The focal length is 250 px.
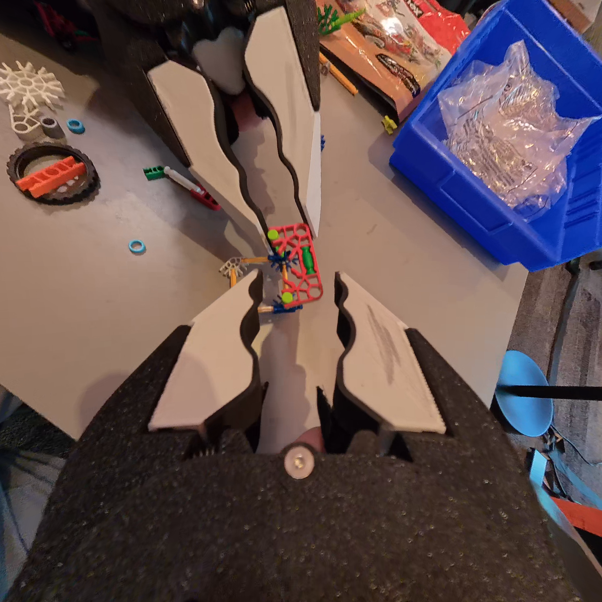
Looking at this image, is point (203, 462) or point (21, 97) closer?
point (203, 462)

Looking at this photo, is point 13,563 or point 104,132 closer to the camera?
point 104,132

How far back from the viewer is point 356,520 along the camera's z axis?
0.044 m

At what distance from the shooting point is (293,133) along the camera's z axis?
0.425ft

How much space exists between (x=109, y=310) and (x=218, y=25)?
0.537ft

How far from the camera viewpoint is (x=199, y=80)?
119 mm

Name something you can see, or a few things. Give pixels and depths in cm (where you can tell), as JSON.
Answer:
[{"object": "blue bin", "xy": [456, 182], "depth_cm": 24.7}, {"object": "grey table", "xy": [97, 293], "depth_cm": 16.0}, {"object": "clear plastic bag", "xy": [508, 136]}]

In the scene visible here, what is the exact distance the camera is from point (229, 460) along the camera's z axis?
5.1 centimetres

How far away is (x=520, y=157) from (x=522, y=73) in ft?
0.332

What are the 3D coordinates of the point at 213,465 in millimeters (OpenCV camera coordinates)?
(-17, 33, 51)

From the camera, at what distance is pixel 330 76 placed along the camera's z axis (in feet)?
0.977

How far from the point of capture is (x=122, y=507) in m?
0.045

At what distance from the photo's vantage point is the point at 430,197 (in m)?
0.287

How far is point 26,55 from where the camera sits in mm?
187

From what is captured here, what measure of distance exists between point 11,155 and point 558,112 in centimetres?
62.1

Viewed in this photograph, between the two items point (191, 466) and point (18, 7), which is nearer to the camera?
point (191, 466)

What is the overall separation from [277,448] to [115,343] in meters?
0.123

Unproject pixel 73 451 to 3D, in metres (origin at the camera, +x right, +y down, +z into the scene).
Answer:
(-0.051, 0.034, 0.057)
